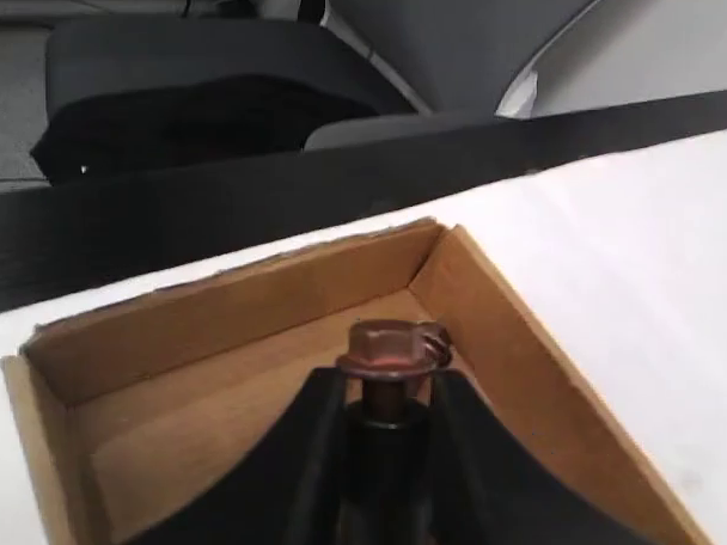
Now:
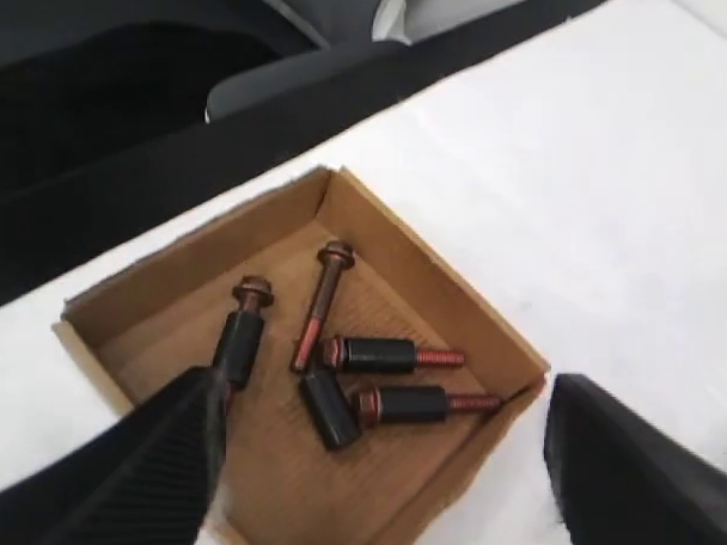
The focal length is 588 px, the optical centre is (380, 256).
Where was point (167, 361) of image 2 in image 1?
[162, 447]
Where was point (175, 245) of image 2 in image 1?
[214, 279]
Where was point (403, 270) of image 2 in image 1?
[520, 384]
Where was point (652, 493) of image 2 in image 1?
on the gripper
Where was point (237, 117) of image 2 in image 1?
[334, 152]
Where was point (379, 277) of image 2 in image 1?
[481, 387]
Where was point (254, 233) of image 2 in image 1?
[324, 290]
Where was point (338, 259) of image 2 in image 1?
[430, 351]
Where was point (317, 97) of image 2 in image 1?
[433, 149]
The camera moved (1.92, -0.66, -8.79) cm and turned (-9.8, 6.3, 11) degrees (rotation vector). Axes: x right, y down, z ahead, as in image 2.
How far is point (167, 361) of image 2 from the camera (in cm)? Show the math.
In image 1: (162, 447)
Lens distortion: small
Corrected for the turn = (162, 447) rotated by (9.8, -6.3, -11) degrees = (129, 390)
Shift in x = 129 − 167 = -38 px
Pixels from centre = 129 − 380 = -251 px
Depth = (focal length × move right − pixels from centre × move ahead) / shift = (588 × 1.92 − (-251) × (-8.79)) / (-38) = (1128.96 − 2206.29) / (-38) = -1077.33 / (-38) = 28.4 cm
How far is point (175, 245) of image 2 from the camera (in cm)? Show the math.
In image 1: (214, 279)
Lens distortion: small
Corrected for the turn = (214, 279) rotated by (9.8, -6.3, -11) degrees = (139, 217)
Shift in x = 139 − 175 = -36 px
Pixels from centre = 139 − 380 = -241 px
Depth = (focal length × move right − pixels from centre × move ahead) / shift = (588 × 1.92 − (-241) × (-8.79)) / (-36) = (1128.96 − 2118.39) / (-36) = -989.43 / (-36) = 27.5 cm
